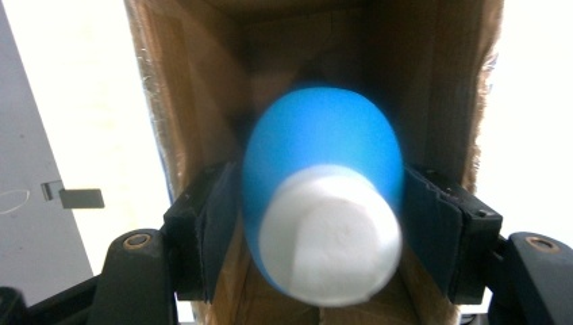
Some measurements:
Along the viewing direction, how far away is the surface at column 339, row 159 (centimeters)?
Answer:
7.5
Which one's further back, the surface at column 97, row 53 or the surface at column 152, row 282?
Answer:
surface at column 97, row 53
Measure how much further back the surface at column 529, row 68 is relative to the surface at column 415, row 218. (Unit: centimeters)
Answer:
14.4
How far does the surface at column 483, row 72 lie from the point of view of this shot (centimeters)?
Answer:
8.2
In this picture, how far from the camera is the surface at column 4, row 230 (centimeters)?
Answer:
107.5
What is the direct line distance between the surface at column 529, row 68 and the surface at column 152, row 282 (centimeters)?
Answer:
29.6
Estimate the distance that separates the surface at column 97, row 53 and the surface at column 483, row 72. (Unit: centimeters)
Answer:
28.7
